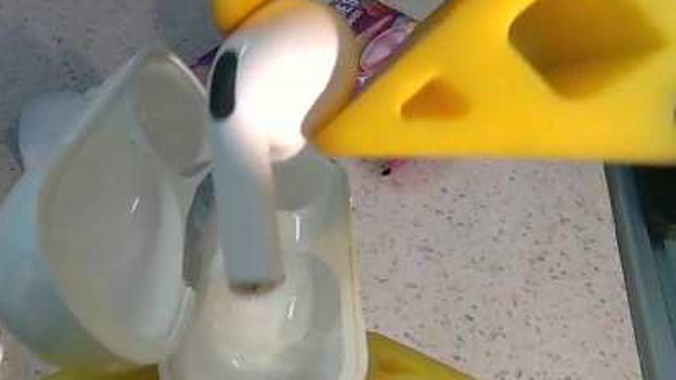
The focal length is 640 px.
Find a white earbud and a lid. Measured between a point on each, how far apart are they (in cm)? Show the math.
White earbud: at (283, 69), depth ≈ 6.4 cm
Lid: at (87, 287), depth ≈ 5.5 cm
Gap across the image ≈ 2.6 cm
Depth gap = 6.4 − 5.5 = 0.9 cm
Distance = √(gap across the image² + depth gap²) = √(2.6² + 0.9²) = 2.8 cm
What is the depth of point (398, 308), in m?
0.296
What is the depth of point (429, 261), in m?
0.319
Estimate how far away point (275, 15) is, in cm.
6.6
